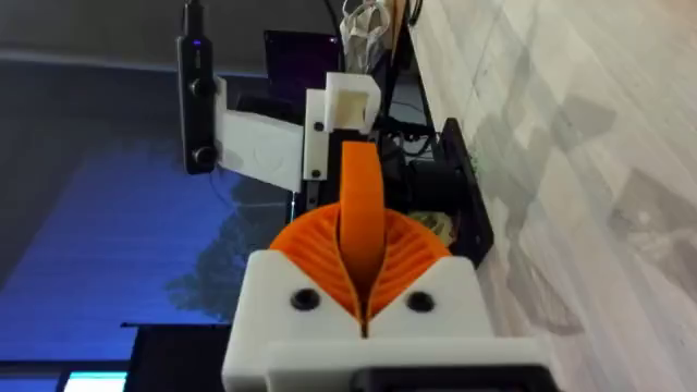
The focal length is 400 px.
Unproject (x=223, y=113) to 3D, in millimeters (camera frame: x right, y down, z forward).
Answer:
(-119, -70, 367)

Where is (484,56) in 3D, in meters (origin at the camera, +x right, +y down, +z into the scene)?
(0.148, -0.152, 0.451)

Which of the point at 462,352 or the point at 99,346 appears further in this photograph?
the point at 99,346

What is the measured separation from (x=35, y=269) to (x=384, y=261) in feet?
8.846

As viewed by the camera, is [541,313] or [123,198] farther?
[123,198]

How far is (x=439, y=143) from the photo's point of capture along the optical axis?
56.0 centimetres

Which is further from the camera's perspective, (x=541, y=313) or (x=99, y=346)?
(x=99, y=346)

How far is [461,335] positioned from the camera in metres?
0.120

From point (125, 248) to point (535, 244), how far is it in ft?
8.150

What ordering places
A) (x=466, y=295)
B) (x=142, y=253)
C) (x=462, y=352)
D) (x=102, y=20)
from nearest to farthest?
(x=462, y=352)
(x=466, y=295)
(x=142, y=253)
(x=102, y=20)

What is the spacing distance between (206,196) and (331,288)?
2.620 metres

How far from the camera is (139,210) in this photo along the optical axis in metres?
2.458

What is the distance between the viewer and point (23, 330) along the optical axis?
6.597ft

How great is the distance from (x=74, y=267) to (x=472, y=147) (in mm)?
2471

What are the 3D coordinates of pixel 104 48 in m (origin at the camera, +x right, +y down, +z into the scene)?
(-1.866, -1.063, 2.979)

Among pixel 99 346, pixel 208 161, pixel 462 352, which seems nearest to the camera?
pixel 462 352

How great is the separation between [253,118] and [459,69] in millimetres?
298

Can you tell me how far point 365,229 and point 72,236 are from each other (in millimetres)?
2697

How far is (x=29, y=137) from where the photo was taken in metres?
2.624

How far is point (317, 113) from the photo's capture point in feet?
0.999

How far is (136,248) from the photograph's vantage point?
2323 millimetres

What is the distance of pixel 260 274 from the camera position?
0.139 meters

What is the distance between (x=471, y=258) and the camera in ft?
1.439
